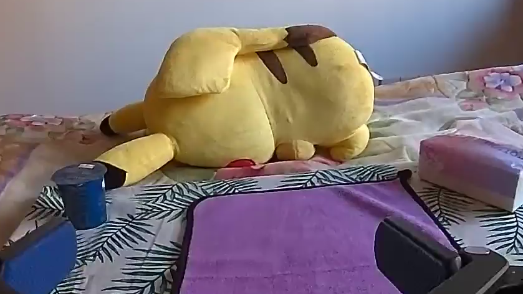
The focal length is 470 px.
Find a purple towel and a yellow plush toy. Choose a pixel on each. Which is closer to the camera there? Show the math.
Purple towel: at (288, 258), depth ≈ 44.8 cm
Yellow plush toy: at (229, 94), depth ≈ 72.4 cm
Comparison: 44.8 < 72.4
Closer: purple towel
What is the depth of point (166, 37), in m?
1.75
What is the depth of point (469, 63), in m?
1.77
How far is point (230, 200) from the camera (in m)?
0.59
